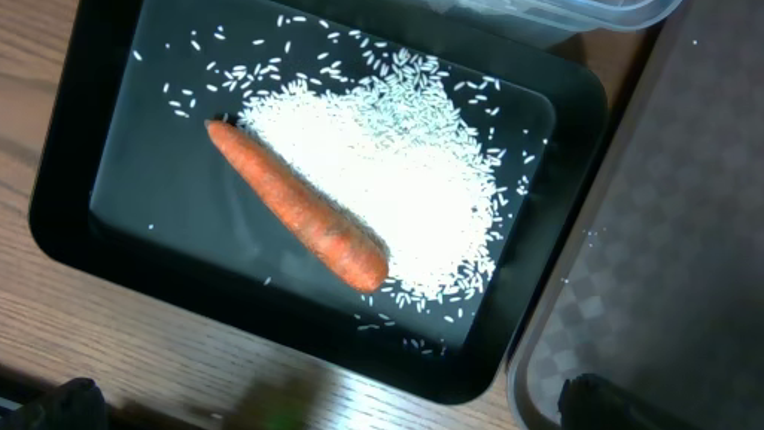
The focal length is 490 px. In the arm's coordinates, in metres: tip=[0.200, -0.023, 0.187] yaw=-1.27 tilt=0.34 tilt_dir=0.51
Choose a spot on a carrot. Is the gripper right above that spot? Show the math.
Carrot: at (341, 244)
Spot straight below the gripper: (351, 254)
Gap right in the picture ≈ -0.006 m
Gap up in the picture ≈ 0.006 m
Picture right, in the arm's axes = (cos(yaw), sin(yaw)) = (cos(-1.27), sin(-1.27)) = (0.296, -0.955)
Picture up, in the arm's axes = (-sin(yaw), cos(yaw)) = (0.955, 0.296)
Move = gap right × picture right + gap up × picture up = -0.006 × (0.296, -0.955) + 0.006 × (0.955, 0.296) = (0.004, 0.008) m
New position = tip + move = (0.200, -0.023) + (0.004, 0.008) = (0.204, -0.015) m
Length of the move = √(0.004² + 0.008²) = 0.009 m
Lined up (within 0.02 m)? 0.009 < 0.02, so yes
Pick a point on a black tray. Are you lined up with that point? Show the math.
Black tray: at (103, 229)
Spot straight below the gripper: (351, 254)
Gap right in the picture ≈ -0.158 m
Gap up in the picture ≈ 0.008 m
Picture right, in the arm's axes = (cos(yaw), sin(yaw)) = (cos(-1.27), sin(-1.27)) = (0.296, -0.955)
Picture up, in the arm's axes = (-sin(yaw), cos(yaw)) = (0.955, 0.296)
Move = gap right × picture right + gap up × picture up = -0.158 × (0.296, -0.955) + 0.008 × (0.955, 0.296) = (-0.039, 0.153) m
New position = tip + move = (0.200, -0.023) + (-0.039, 0.153) = (0.161, 0.130) m
Length of the move = √((-0.039)² + 0.153²) = 0.158 m
Lined up (within 0.02 m)? 0.158 ≥ 0.02, so no
